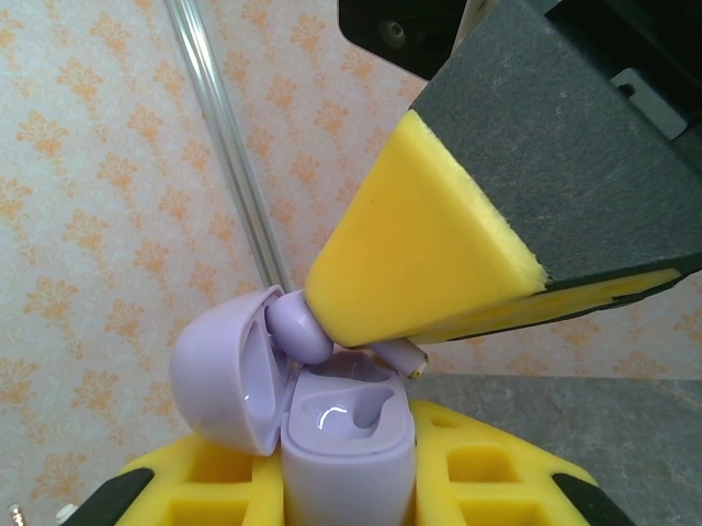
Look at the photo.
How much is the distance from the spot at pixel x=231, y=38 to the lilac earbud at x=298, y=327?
72.8cm
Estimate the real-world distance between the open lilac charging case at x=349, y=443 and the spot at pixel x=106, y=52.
69.6cm
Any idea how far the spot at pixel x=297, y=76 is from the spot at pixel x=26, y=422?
56.4cm
